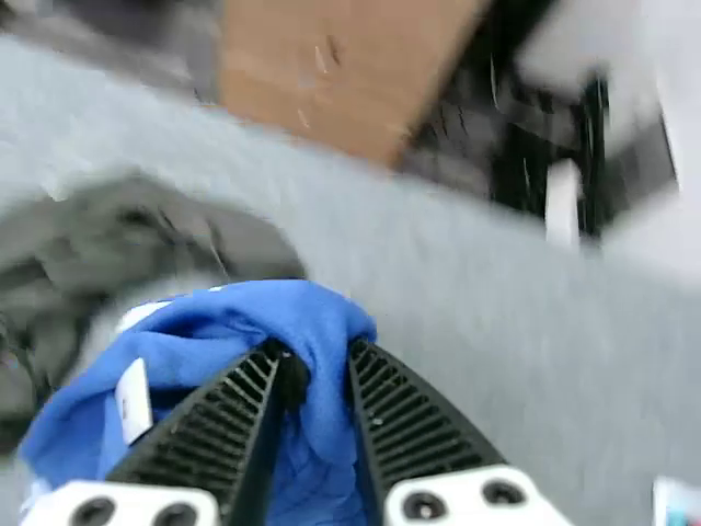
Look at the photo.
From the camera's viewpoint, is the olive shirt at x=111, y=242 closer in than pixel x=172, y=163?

Yes.

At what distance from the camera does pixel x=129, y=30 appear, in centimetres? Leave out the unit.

141.3

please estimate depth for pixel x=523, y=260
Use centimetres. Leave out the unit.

46.7

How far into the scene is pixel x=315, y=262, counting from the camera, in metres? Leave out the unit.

0.430

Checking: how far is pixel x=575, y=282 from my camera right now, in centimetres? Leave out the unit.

46.5

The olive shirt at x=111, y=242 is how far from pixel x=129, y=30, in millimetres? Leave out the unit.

1280

